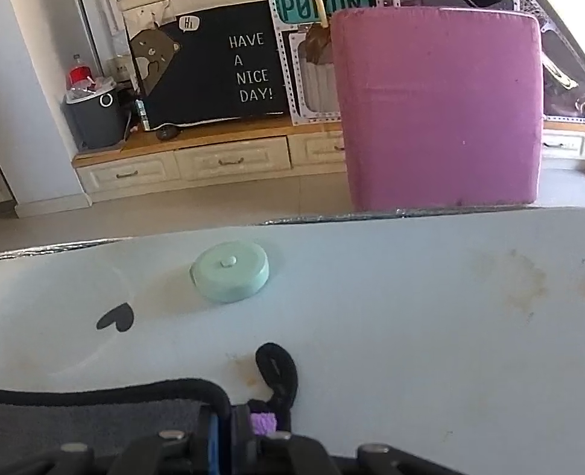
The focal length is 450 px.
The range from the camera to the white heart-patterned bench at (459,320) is 0.25 m.
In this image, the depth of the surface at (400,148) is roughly 1.52 m.
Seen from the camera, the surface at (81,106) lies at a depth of 1.81 m.
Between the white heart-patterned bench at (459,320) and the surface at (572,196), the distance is 1.84 m.
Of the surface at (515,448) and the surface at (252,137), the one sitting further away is the surface at (252,137).
